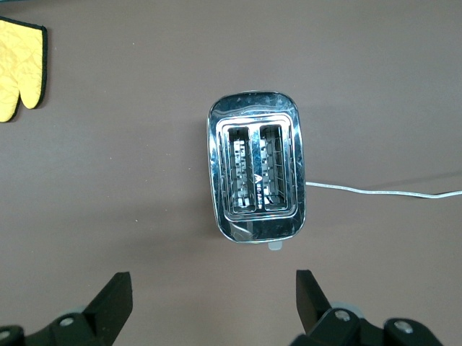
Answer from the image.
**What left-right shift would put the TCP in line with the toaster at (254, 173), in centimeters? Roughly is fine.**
Just about 5 cm right.

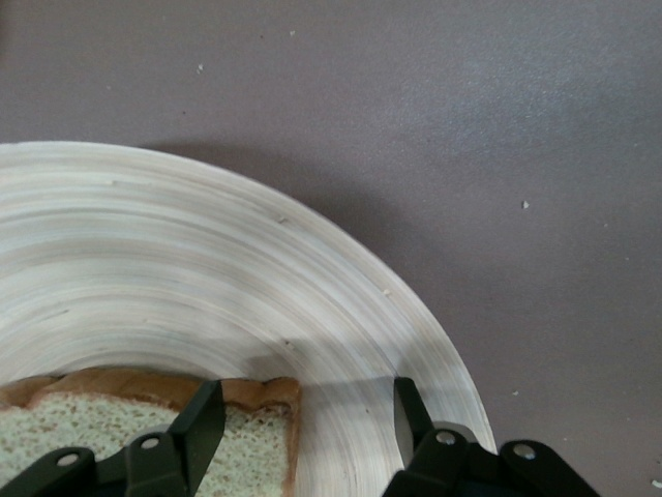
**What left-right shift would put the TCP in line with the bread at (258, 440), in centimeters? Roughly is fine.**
Just about 2 cm left.

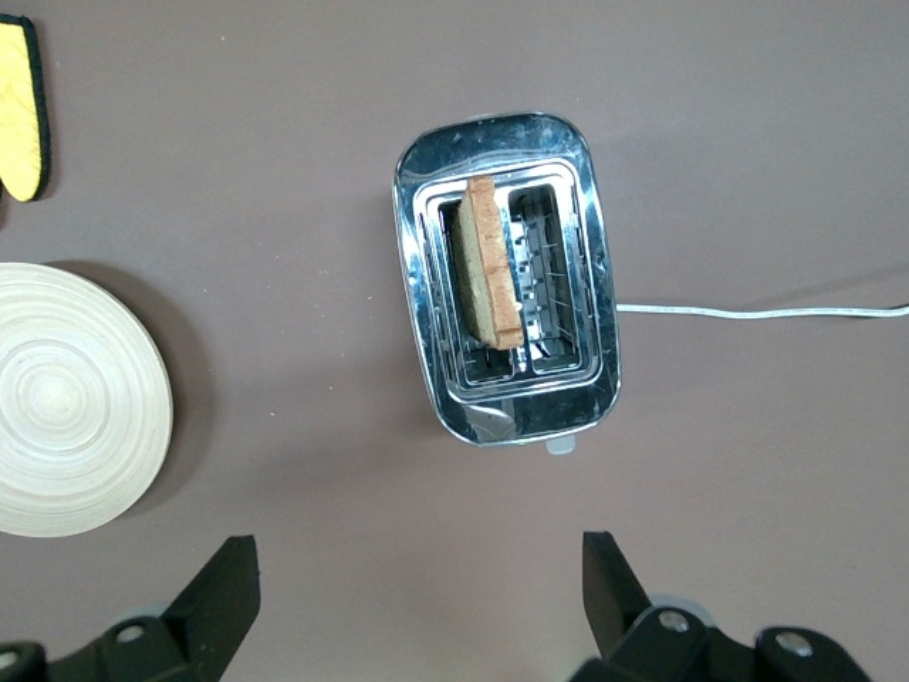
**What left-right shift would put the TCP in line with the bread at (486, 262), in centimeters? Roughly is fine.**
Just about 3 cm right.

